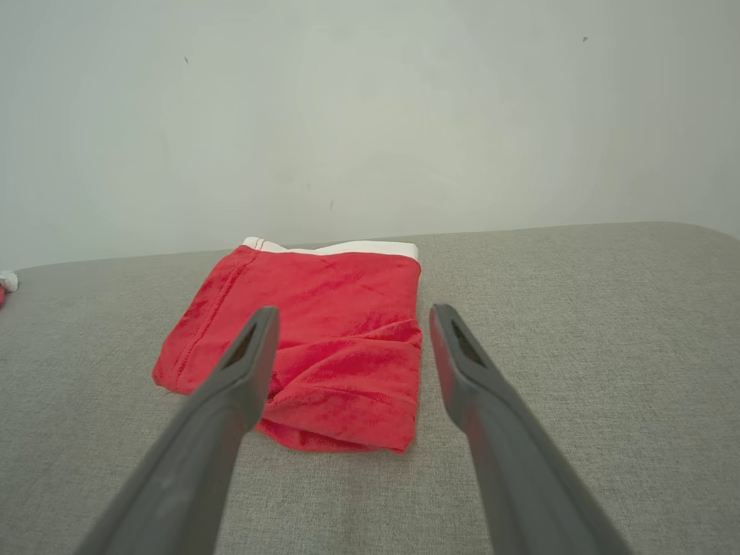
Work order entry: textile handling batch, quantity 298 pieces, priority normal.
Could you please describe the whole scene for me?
A piece of red fabric with a white edge lies partly folded and wrinkled on a grey, textured surface, with a plain pale wall behind it. Two grey gripper fingers reach in from the bottom of the view, and a small red and white item is partly visible at the left edge.
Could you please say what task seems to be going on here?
The gripper seems to be handling or folding a piece of red cloth.
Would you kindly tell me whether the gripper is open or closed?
It is open.
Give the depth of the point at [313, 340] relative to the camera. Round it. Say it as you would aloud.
twenty-three centimetres
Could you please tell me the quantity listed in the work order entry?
298 pieces
